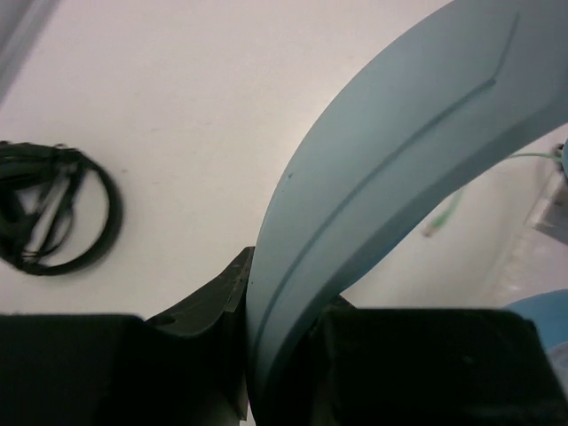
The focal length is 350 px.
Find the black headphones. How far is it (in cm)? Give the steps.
Pixel: (53, 204)
Edges: (61, 145), (61, 274)
Apparent size = 274 − 145 = 129 px
True size ≈ 16.1 cm
Depth = focal length × true size ÷ apparent size = 350 × 16.1 ÷ 129 = 43.7 cm
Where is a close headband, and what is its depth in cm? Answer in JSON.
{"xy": [382, 177], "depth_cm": 6.3}
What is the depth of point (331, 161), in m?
0.076
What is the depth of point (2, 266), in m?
0.467
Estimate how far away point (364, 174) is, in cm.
6.6
